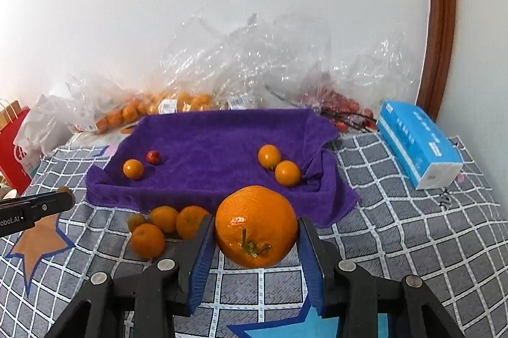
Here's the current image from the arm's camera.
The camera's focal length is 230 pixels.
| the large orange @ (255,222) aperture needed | 39 mm |
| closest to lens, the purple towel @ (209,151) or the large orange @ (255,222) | the large orange |
